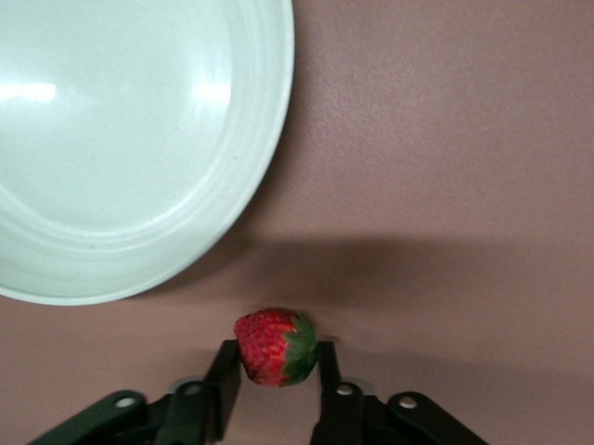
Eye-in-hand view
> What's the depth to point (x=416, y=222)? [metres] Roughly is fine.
0.15 m
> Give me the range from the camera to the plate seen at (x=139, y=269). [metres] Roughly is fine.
0.15 m
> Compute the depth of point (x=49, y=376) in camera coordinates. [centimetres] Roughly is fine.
18 cm
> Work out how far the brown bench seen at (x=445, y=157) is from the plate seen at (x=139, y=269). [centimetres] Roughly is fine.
14 cm
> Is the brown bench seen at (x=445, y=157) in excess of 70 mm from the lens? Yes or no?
yes
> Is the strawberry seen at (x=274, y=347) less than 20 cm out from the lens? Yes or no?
yes
